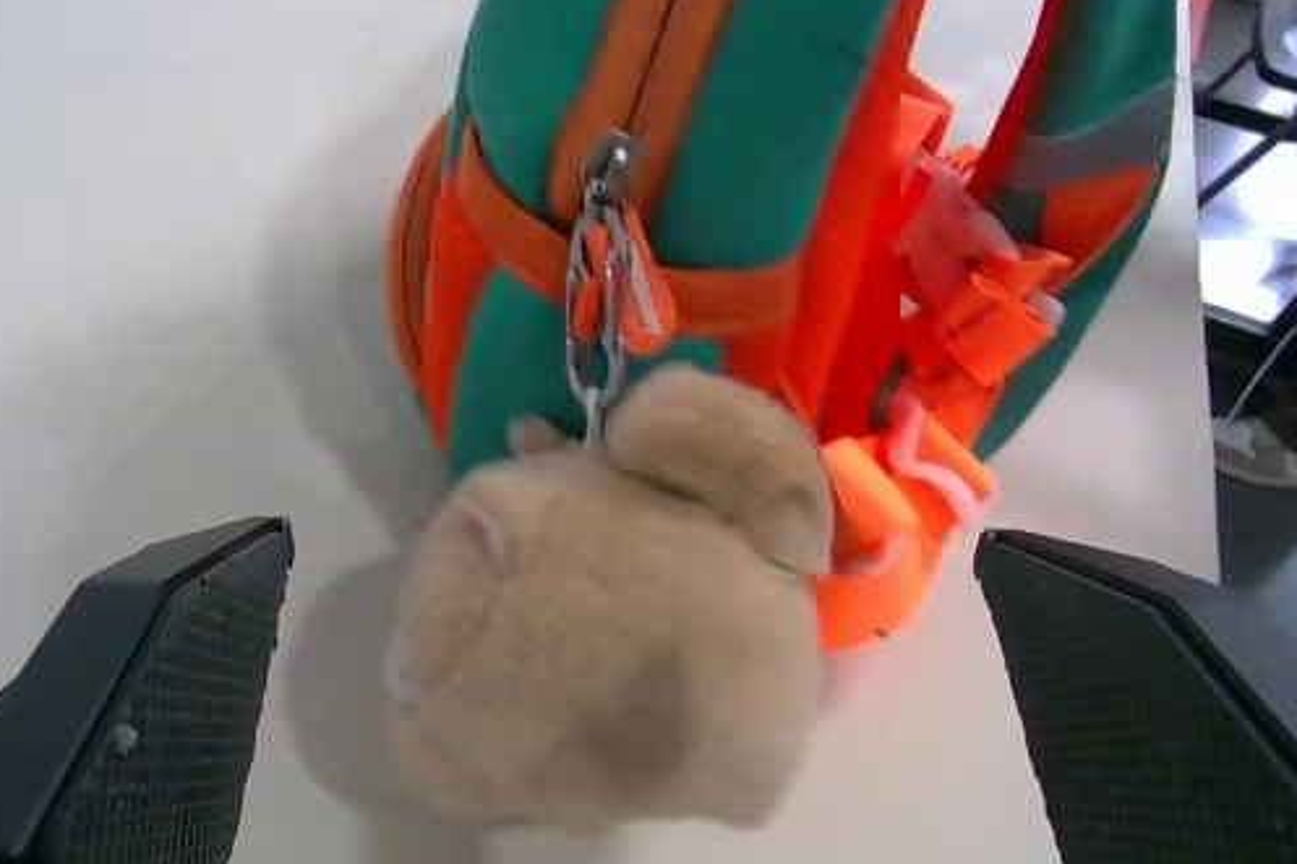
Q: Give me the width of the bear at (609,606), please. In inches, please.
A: 2.3 inches
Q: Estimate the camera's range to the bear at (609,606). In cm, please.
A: 13.6 centimetres
